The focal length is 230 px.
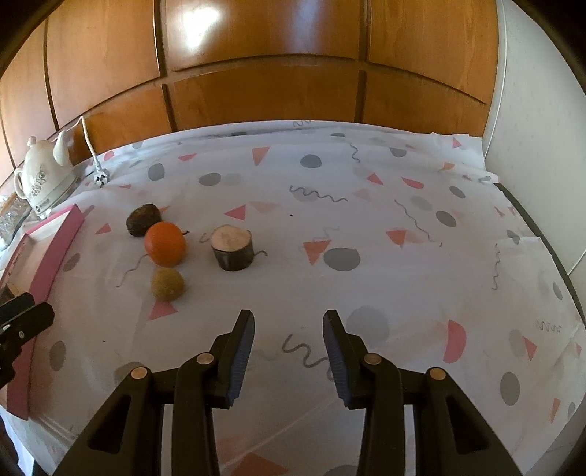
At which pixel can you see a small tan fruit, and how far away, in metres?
(167,283), 0.147 metres

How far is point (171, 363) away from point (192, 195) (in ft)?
0.659

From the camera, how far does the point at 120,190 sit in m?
0.267

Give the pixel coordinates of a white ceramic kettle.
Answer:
[42, 179]

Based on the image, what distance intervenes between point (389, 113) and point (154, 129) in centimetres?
50.8

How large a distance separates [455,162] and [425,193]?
13.0 cm

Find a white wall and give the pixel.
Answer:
(541, 146)

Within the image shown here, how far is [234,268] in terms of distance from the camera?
0.579 ft

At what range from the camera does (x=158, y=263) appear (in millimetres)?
170

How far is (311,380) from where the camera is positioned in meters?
0.120

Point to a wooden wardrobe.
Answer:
(256, 55)

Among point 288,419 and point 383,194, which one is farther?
point 383,194

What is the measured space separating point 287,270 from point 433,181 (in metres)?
0.286

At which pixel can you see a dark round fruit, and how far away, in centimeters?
(143, 219), 20.0 centimeters

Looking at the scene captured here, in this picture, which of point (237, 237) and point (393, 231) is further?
point (393, 231)

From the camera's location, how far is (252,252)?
0.182 m

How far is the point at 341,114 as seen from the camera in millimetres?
386

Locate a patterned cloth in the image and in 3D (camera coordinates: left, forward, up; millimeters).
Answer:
(366, 227), at (-78, 214, 27)

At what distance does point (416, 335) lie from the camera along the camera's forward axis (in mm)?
135

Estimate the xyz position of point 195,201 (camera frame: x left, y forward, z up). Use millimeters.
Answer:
(111, 248, 63)

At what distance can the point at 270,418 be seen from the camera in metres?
0.103

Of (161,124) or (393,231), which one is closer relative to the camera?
(393,231)

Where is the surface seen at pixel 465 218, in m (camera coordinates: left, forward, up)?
(-0.240, 0.231, 0.050)
